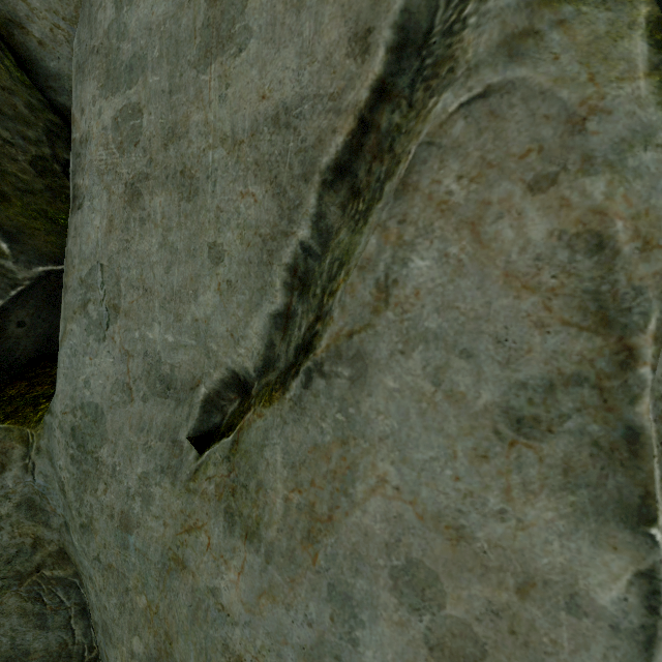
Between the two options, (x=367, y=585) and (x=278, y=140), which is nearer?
(x=367, y=585)

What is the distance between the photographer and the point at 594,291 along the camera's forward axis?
1.92 ft

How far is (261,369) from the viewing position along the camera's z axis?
3.23ft

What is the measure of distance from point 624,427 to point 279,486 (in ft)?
2.40

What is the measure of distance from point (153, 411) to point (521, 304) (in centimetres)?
114

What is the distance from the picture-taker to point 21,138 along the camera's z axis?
6.27 ft

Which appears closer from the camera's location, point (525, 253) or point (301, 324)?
point (525, 253)

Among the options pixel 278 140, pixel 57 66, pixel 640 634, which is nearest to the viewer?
pixel 640 634

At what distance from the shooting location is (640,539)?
557 millimetres

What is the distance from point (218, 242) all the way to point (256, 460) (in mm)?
649

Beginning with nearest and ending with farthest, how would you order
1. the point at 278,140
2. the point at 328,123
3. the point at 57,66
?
the point at 328,123
the point at 278,140
the point at 57,66

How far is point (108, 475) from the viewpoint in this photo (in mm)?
1197

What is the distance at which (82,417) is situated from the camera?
1.27 metres

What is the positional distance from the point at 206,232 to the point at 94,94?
0.80 meters

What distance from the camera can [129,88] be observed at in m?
1.14

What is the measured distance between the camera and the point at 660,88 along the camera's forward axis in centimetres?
60

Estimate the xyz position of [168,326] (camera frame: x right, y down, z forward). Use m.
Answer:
(-0.55, -0.02, 1.12)

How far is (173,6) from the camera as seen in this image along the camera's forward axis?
103 cm

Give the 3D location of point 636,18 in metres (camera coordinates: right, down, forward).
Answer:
(0.58, -0.59, 0.63)

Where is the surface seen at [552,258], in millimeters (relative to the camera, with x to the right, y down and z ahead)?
(408, -134, 608)

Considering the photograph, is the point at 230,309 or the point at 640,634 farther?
the point at 230,309

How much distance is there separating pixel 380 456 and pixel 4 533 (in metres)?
1.78

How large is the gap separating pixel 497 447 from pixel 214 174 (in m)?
1.03
